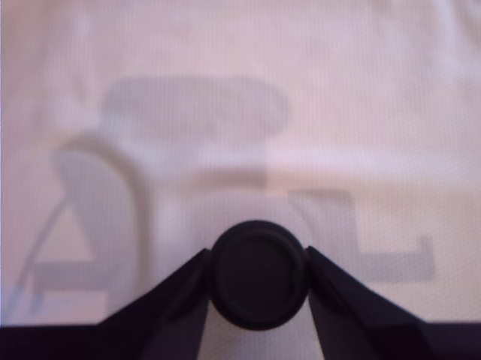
What's the range from the camera to the capsule located at (259,274)? No need to be exact. Tell me briefly.

The capsule located at (259,274) sits about 4 in away.

Test: the capsule located at (259,274) width greater than 2.3 in?

no

